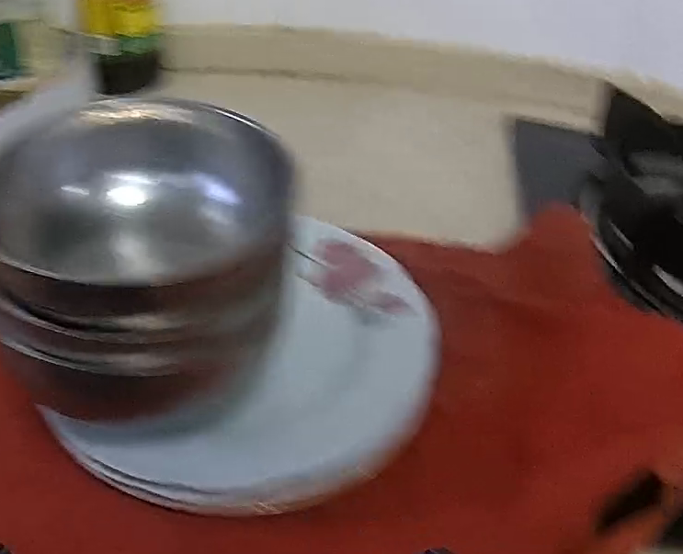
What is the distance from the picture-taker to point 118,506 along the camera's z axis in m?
0.246

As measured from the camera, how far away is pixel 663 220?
0.371 m

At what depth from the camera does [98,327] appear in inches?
7.60

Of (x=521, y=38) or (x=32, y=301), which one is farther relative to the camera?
(x=521, y=38)

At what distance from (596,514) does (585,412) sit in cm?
4.2

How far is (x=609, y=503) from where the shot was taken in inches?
10.04

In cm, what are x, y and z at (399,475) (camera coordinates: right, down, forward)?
(2.4, 7.8, 26.3)

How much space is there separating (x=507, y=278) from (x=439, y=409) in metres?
0.088

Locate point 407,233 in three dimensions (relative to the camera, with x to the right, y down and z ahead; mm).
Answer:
(39, -26, 403)

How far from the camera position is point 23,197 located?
22.0 centimetres

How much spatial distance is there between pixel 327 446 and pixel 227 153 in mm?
117

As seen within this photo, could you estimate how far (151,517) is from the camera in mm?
243

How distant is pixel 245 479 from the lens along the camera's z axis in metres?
0.249

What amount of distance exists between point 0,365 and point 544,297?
0.266 m

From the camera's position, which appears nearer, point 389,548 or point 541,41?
point 389,548

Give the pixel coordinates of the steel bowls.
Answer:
[134, 265]

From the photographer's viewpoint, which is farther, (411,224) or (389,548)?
(411,224)

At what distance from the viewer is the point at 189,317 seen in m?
0.200
